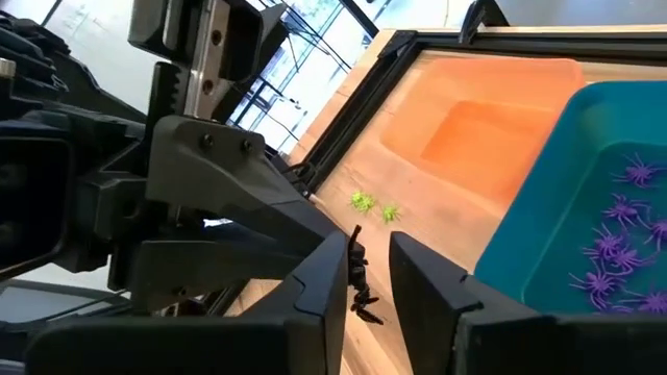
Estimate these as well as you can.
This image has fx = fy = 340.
Query: What would it take, sideways and vertically, for the arm to point at the teal bin at <610, 128>? Reply in plain English.
Result: 0.209 m right and 0.005 m up, roughly.
Query: Is my hand nearer to the orange bin at <469, 129> or to the spider at <623, 211>? Reply in plain English.
Result: The spider is nearer.
Query: In gripper-forward terms, how far away is the teal bin at <610, 128> from the tips? Reply in plain English.
Result: Still 0.176 m.
